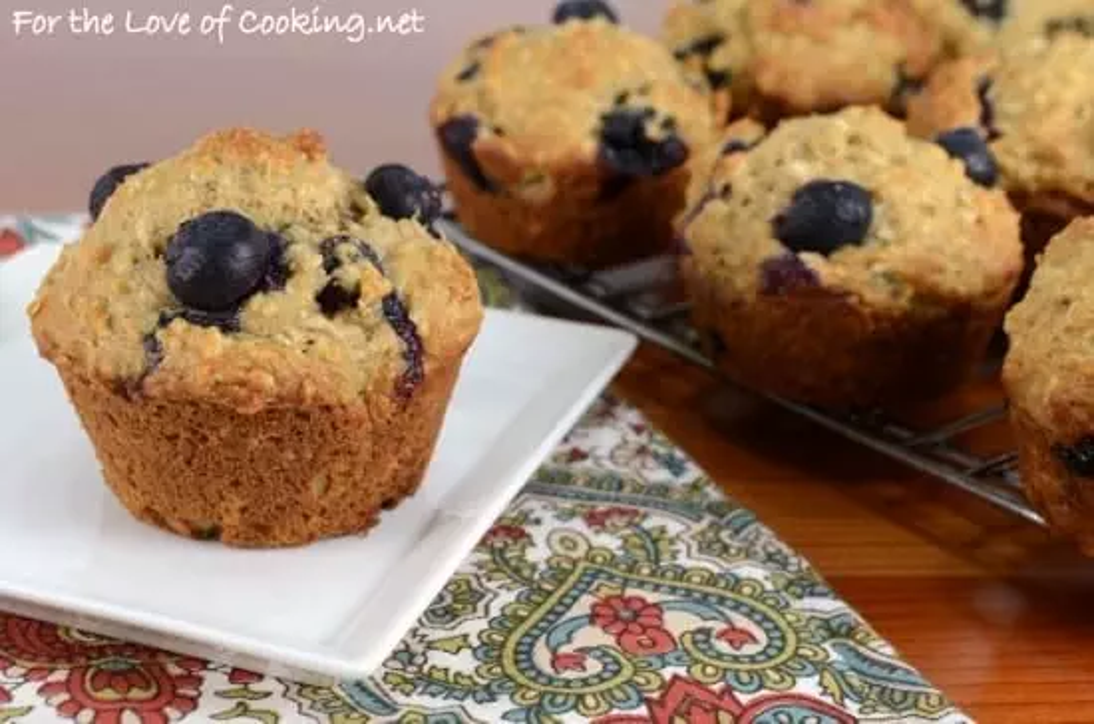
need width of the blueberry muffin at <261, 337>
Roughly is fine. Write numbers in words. Three inches
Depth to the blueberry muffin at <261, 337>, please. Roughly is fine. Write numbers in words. Fifteen inches
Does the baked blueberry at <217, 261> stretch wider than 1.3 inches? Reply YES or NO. NO
